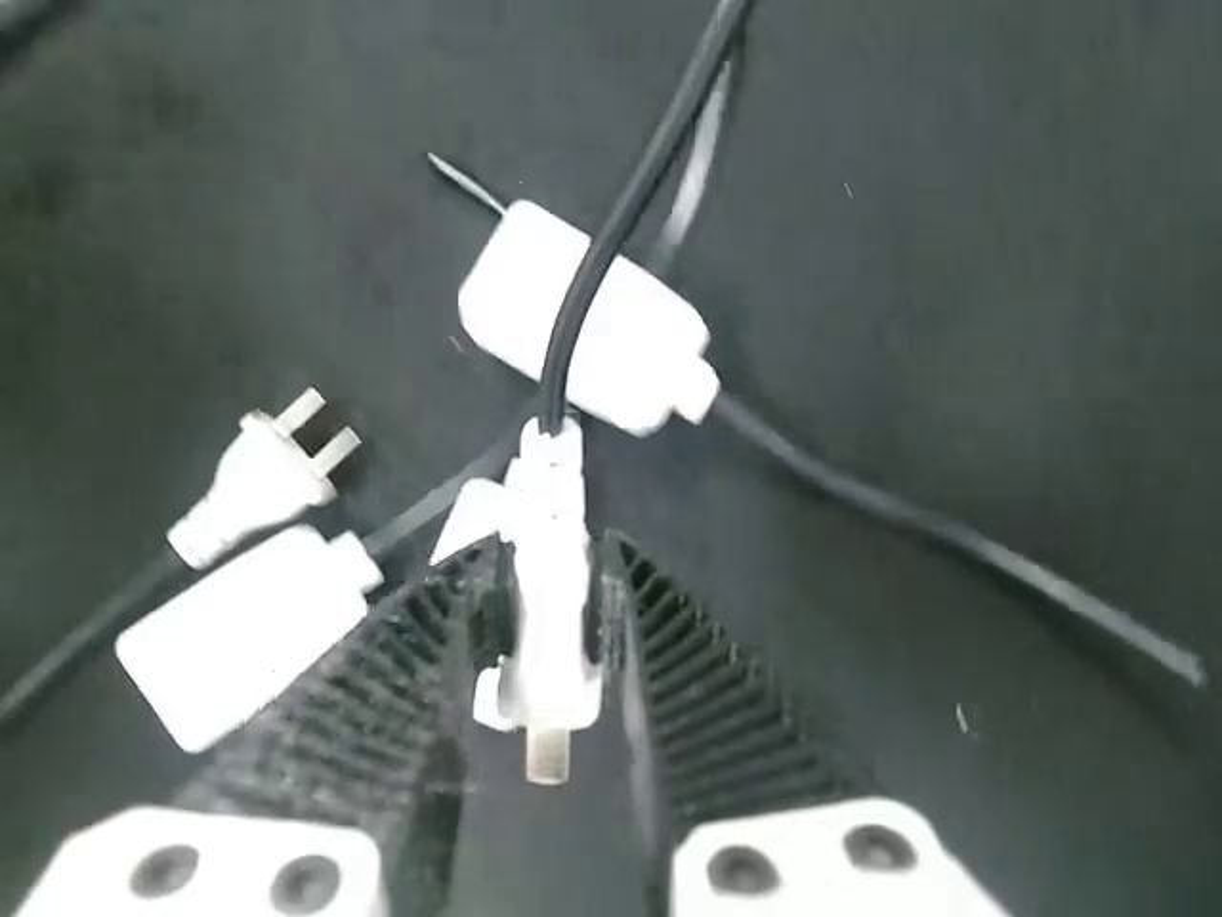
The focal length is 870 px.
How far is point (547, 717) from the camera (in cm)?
12.2
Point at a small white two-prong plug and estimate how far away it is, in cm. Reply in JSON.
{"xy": [270, 482], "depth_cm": 20.9}
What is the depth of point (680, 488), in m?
0.215
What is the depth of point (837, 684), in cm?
21.2
